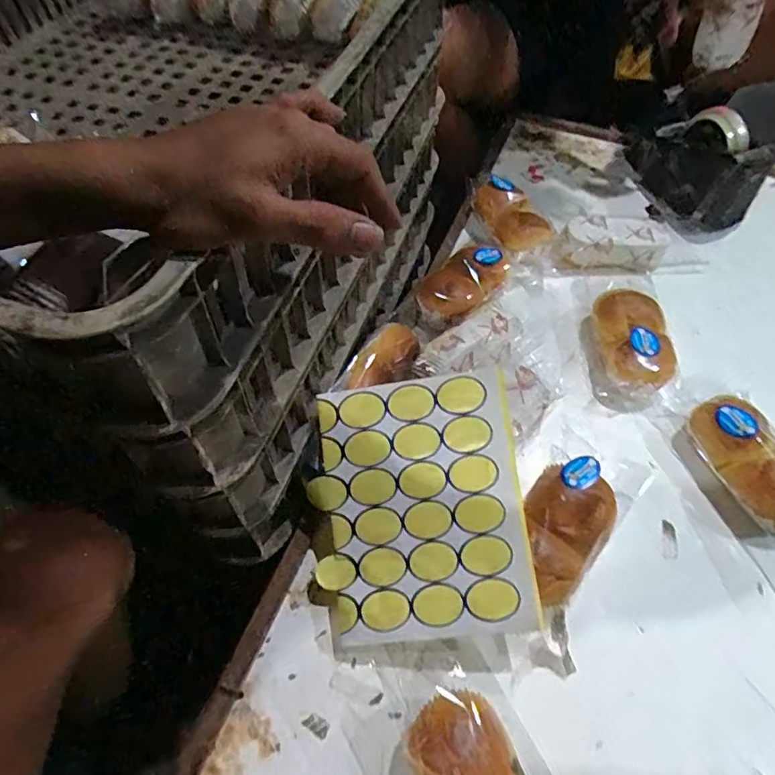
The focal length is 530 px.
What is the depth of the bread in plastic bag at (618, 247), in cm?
68.8
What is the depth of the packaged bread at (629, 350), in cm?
58.9
